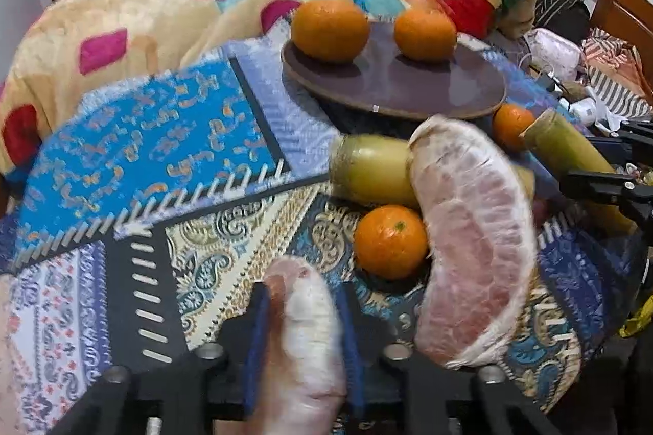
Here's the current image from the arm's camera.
**Question:** Measure the straight-line distance from the peeled pomelo wedge near (475,241) to the loose orange near (390,242). Measure in millimetres. A rough figure will do. Leave out the unit.
**Answer:** 36

**Question:** How wide should I open the fingers to get around the loose orange near (390,242) in millimetres? A rough figure will do. Leave out the unit.
**Answer:** 32

**Question:** Tell me the distance from the viewpoint to the peeled pomelo wedge near (475,241). Measure in millimetres. A rough figure will do. Leave out the unit.
**Answer:** 114

